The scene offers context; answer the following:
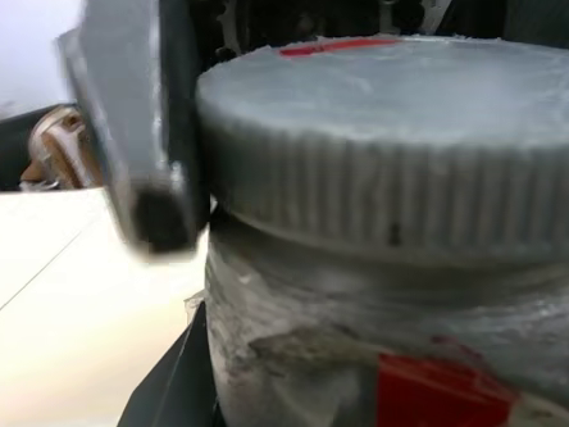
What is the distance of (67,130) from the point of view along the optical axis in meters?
1.167

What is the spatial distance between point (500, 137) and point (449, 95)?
0.012 metres

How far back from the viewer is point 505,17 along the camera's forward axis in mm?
81

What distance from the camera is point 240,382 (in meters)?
0.058

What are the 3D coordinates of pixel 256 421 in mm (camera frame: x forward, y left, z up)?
(58, 3, -24)

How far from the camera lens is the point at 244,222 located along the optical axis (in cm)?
6.0

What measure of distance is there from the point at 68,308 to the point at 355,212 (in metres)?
0.482

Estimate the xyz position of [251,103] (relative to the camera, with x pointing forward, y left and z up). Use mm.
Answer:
(58, 4, 12)

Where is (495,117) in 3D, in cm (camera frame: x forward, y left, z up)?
(5.0, -2.1, 1.0)

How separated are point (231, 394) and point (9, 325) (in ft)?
1.529

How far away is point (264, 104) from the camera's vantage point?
5.7 centimetres

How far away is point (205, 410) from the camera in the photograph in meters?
0.060

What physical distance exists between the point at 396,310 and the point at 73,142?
119.7 centimetres

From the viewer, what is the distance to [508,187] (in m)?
0.047

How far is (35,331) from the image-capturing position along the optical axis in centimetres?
44.3

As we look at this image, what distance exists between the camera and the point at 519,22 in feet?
0.255

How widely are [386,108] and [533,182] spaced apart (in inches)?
0.68
